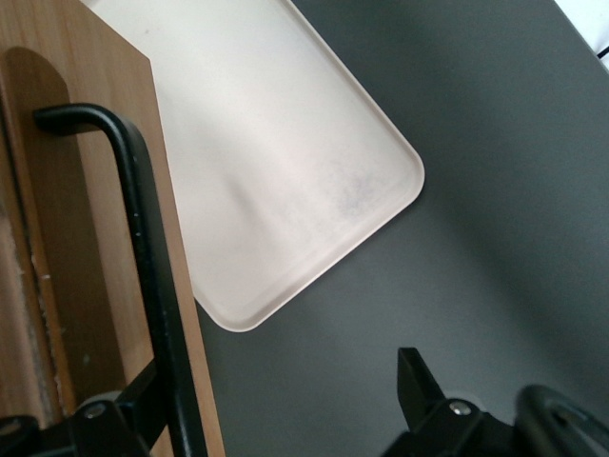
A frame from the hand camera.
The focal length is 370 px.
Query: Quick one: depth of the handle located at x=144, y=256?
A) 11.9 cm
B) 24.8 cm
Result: A)
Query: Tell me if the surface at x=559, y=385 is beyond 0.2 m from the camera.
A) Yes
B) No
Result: A)
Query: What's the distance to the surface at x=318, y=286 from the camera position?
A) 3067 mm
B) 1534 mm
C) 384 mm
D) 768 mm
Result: C)
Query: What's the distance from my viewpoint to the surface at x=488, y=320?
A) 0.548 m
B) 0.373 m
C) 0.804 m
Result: B)
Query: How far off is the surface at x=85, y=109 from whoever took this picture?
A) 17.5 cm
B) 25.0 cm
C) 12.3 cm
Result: C)
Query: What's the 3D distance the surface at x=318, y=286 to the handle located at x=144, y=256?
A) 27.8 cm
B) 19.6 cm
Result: A)
